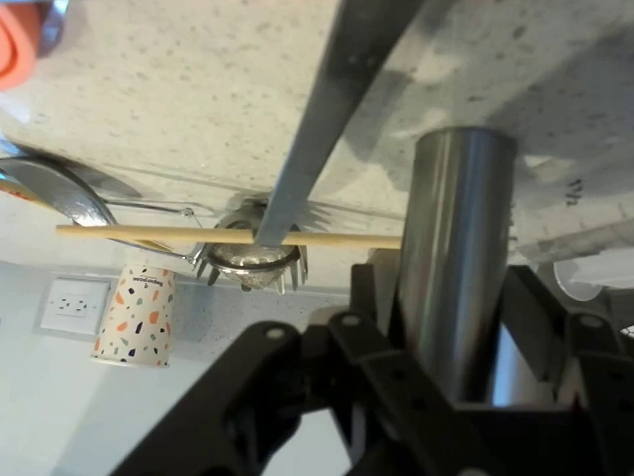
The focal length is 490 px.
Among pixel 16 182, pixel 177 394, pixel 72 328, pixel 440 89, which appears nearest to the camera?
pixel 440 89

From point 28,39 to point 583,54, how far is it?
123 mm

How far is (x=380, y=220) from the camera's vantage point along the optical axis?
248mm

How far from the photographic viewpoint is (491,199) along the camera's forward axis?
0.451 feet

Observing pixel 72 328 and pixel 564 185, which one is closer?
pixel 564 185

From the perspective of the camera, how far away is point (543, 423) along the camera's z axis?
0.089 m

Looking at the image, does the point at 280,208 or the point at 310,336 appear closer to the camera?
the point at 310,336

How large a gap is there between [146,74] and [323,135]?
2.32 inches

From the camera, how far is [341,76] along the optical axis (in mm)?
97

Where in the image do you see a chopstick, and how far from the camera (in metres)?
[227,235], 0.215 metres

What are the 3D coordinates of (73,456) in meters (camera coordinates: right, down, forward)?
(-0.362, 0.326, 0.752)

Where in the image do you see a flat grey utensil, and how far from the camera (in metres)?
[333,105], 0.105 metres

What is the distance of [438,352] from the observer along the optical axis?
0.132m

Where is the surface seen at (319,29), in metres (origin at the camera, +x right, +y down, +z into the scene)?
(0.001, -0.046, 0.108)

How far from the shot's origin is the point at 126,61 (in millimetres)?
135

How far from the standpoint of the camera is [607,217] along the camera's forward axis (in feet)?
0.406

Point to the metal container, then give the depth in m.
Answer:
(463, 218), 0.136 m

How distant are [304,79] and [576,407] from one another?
10.0 cm

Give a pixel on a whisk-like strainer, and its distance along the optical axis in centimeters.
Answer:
(254,255), 23.3 centimeters

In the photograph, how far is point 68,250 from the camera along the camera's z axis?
21.16 inches

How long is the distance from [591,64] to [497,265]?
0.190ft
